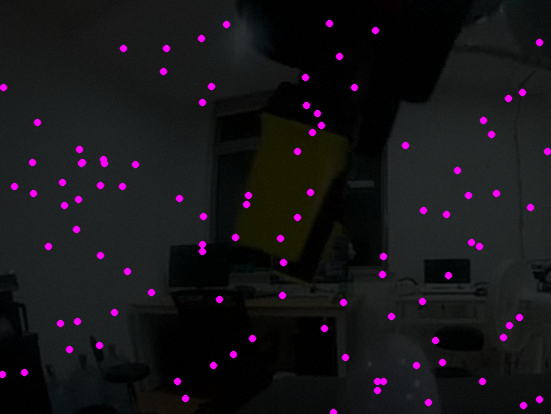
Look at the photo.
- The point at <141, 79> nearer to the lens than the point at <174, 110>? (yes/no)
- yes
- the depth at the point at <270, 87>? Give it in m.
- 3.17 meters
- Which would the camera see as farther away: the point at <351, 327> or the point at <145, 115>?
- the point at <145, 115>
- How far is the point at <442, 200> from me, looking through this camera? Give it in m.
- 2.60 meters
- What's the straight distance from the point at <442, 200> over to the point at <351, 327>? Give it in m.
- 1.19 meters
